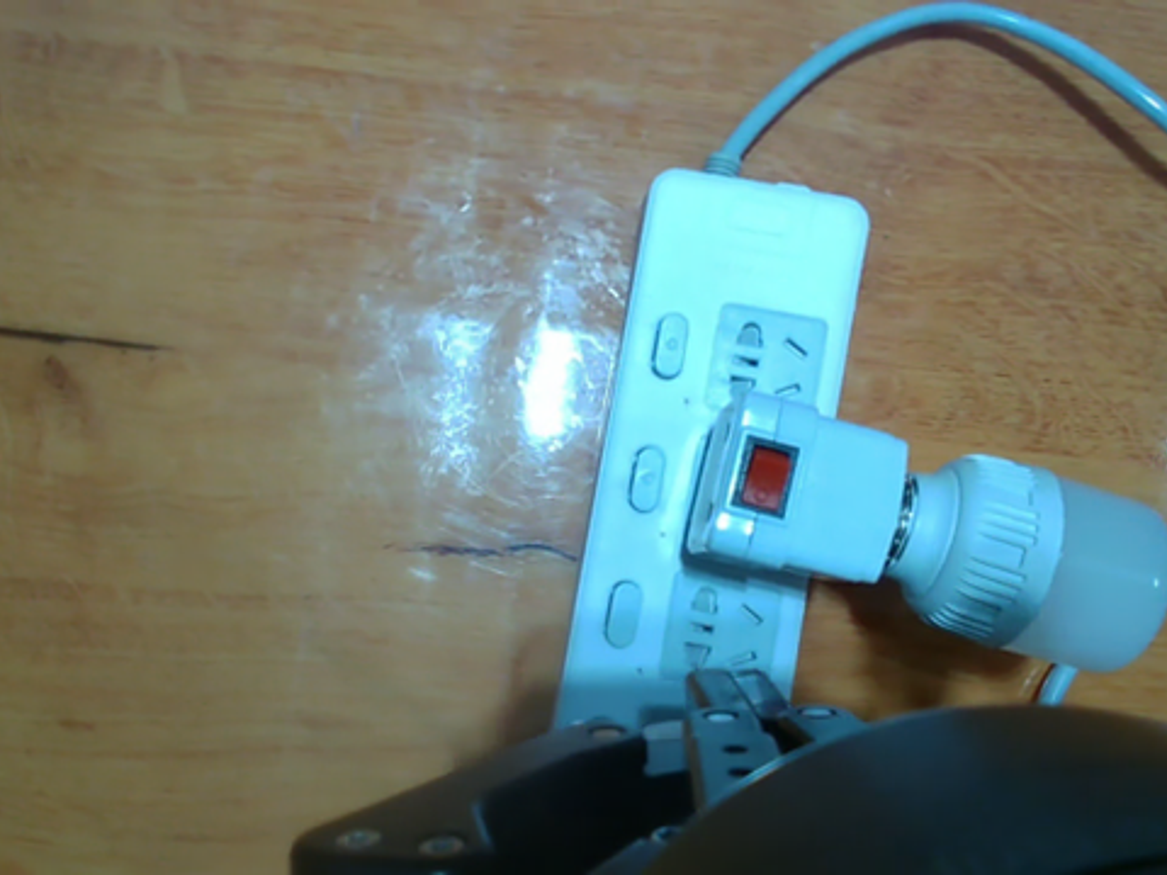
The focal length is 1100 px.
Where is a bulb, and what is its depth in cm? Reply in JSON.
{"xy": [1029, 567], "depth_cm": 27.5}
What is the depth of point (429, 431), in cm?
37.3
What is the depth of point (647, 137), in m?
0.380
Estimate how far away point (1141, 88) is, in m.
0.359
